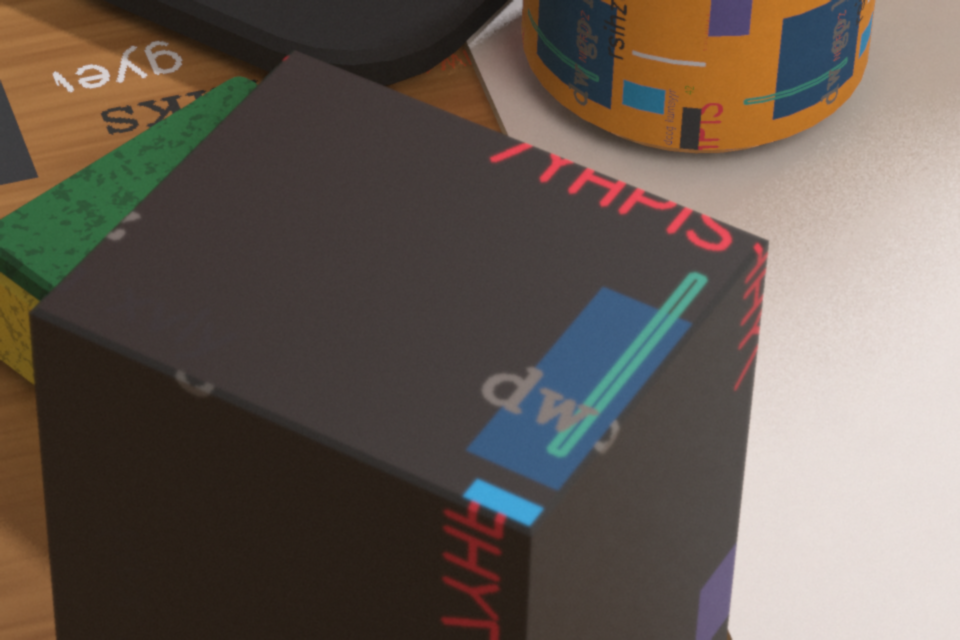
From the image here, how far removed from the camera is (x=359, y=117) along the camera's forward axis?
1.644 ft

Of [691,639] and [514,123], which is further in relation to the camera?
[514,123]

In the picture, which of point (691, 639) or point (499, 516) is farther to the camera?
point (691, 639)

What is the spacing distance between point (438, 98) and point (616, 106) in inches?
1.66

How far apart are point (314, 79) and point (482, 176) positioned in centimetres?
3.1

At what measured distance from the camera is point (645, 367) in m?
0.466

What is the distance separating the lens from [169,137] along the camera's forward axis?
2.162 ft

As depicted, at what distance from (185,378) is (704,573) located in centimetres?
9.3

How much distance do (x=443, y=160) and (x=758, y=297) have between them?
1.84 inches

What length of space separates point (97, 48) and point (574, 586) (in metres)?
0.285

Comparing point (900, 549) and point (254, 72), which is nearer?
point (900, 549)

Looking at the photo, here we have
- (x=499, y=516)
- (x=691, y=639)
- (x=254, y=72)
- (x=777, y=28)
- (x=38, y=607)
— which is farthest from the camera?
(x=254, y=72)

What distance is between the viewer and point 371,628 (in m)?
0.474

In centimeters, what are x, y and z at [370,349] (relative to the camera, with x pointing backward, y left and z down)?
(-46.8, 1.4, 0.4)

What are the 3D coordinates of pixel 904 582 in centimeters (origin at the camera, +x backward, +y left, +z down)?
(-62.1, -7.3, 4.5)

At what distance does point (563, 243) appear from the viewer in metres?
0.483

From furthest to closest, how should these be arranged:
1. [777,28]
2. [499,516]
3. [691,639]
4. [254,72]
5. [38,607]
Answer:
[254,72] → [777,28] → [38,607] → [691,639] → [499,516]

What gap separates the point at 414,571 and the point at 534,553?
20 mm

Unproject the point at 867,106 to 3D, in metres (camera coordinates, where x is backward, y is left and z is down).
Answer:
(-0.713, -0.076, -0.042)

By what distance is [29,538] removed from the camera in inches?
24.69

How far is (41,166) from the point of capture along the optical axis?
2.289 ft

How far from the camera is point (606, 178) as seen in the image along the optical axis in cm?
49.3

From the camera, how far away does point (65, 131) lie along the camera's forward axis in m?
0.705
